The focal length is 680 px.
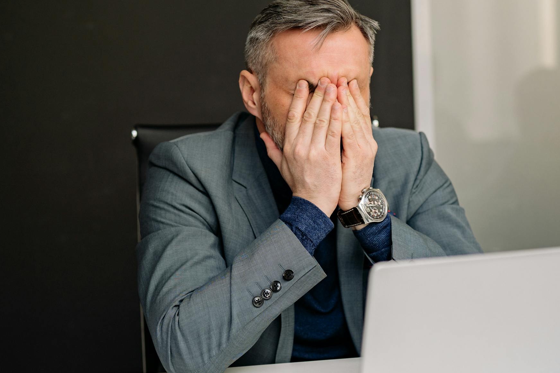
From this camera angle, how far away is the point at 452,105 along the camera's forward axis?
271 centimetres

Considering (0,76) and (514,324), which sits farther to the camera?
(0,76)

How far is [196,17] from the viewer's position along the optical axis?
2.56m

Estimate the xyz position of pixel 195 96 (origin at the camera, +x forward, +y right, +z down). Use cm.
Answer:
(256, -31, -33)

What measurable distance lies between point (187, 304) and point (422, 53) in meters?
1.87

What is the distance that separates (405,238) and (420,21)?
5.20 ft

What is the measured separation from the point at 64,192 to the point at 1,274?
0.36 meters

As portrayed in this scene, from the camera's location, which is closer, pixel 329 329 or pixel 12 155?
pixel 329 329

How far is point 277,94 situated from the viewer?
1.48 meters

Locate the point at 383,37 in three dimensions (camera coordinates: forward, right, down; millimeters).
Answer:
(2691, 410, -588)

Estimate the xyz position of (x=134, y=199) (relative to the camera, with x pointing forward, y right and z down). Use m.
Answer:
(2.51, -0.53, 0.05)

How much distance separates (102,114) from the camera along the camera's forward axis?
8.20 ft

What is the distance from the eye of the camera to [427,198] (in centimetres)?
157

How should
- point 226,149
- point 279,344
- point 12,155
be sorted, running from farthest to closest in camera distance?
point 12,155 → point 226,149 → point 279,344

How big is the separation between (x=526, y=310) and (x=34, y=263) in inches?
83.0

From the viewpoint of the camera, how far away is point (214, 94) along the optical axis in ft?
8.41

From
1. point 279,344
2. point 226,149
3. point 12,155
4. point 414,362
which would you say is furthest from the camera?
point 12,155

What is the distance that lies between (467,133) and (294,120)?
1.51m

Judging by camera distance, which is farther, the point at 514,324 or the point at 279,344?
the point at 279,344

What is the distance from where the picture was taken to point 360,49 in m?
1.48

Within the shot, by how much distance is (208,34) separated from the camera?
2.56 metres

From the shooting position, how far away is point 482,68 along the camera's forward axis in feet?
8.88

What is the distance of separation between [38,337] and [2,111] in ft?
2.68
